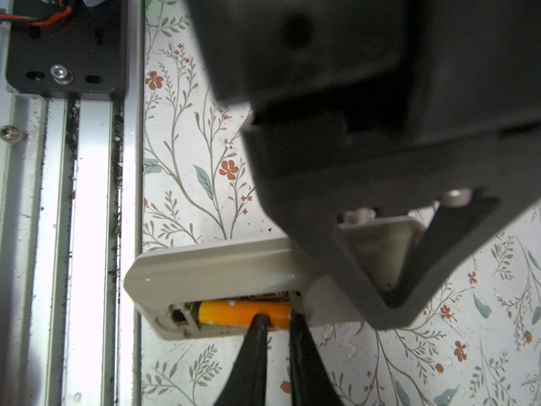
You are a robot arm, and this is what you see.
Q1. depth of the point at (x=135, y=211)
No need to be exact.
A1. It's roughly 7 in from the lens.

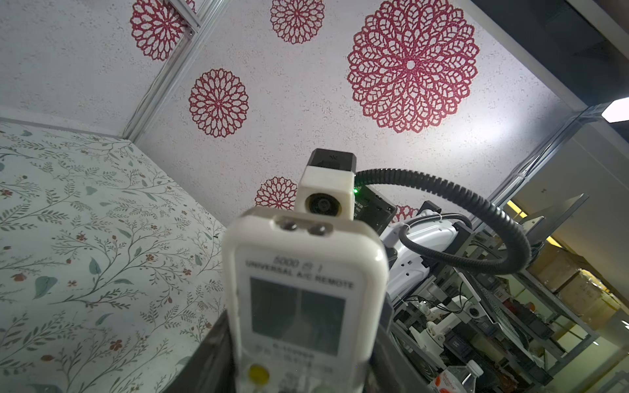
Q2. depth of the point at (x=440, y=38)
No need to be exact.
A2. It's roughly 26 in from the lens.

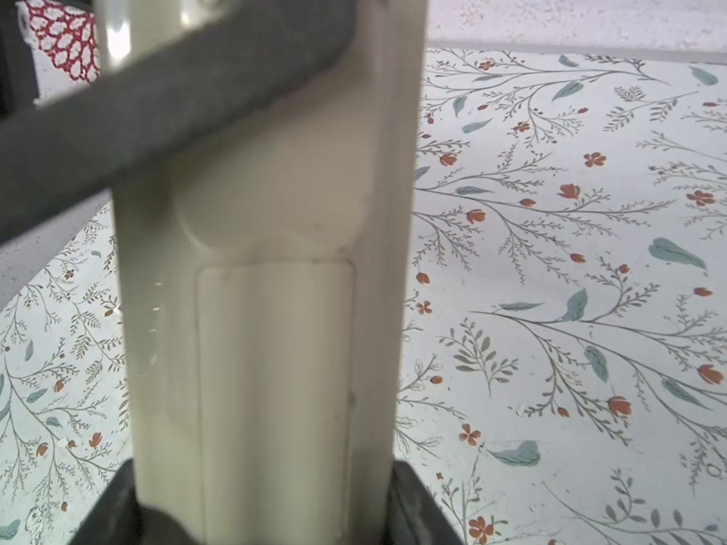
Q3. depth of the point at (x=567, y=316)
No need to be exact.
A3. It's roughly 14 in from the lens.

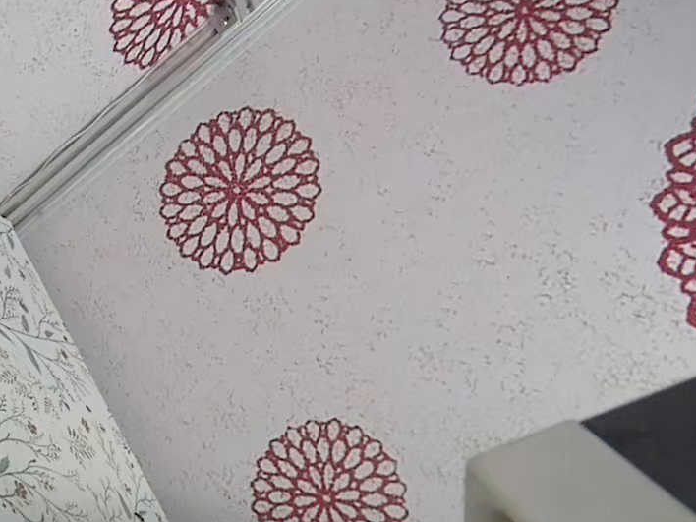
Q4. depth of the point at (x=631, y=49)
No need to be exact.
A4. It's roughly 34 in from the lens.

